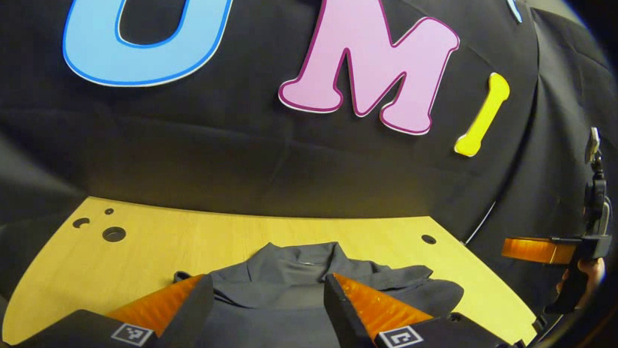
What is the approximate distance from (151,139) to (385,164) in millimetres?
504

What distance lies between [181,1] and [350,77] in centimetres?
29.7

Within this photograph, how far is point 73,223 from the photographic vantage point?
1.113ft

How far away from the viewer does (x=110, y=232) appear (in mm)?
377

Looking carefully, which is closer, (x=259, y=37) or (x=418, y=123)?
(x=259, y=37)

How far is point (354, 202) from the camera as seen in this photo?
24.32 inches

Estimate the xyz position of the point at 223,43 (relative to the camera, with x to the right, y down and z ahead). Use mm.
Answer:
(-117, -217, 285)

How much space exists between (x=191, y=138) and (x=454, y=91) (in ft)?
1.864

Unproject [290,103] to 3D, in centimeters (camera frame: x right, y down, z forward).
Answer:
(-2.8, -13.2, 37.7)

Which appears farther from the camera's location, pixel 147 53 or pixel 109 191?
pixel 109 191

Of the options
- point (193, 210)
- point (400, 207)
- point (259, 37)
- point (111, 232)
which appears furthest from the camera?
point (400, 207)

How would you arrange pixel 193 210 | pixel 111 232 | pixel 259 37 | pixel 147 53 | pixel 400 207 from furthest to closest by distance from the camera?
pixel 400 207 → pixel 193 210 → pixel 111 232 → pixel 259 37 → pixel 147 53

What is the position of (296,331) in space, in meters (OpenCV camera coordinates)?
(-0.008, 0.289, 0.309)

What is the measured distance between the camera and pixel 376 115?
1.447 feet

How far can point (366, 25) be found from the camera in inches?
11.89

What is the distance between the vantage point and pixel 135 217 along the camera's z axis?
440 millimetres

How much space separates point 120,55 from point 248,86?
0.699 ft

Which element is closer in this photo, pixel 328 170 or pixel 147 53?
pixel 147 53

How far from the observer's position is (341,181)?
0.550 m

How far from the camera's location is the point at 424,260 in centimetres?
60.2

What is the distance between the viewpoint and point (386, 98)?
0.413m

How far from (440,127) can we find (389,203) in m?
0.282

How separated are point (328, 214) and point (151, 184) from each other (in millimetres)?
446
